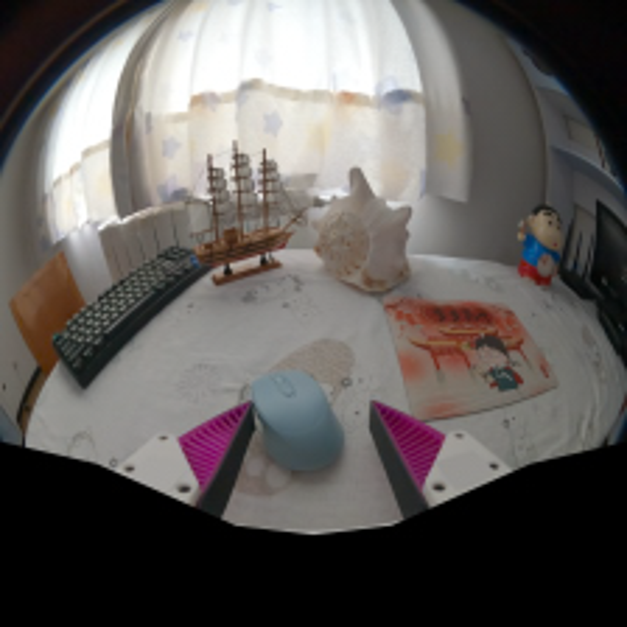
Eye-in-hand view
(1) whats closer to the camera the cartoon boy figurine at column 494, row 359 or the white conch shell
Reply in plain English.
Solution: Looking at the cartoon boy figurine at column 494, row 359 and the white conch shell, what sits nearer the lens is the cartoon boy figurine.
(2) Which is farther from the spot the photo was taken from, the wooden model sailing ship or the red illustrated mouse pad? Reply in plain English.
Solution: Of the pair the wooden model sailing ship and the red illustrated mouse pad, the one farther out is the wooden model sailing ship.
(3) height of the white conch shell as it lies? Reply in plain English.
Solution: In this pose, the height of the white conch shell is 150 millimeters.
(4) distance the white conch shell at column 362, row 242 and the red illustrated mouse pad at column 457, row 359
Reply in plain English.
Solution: The Euclidean distance from the white conch shell at column 362, row 242 to the red illustrated mouse pad at column 457, row 359 measures 220 millimeters.
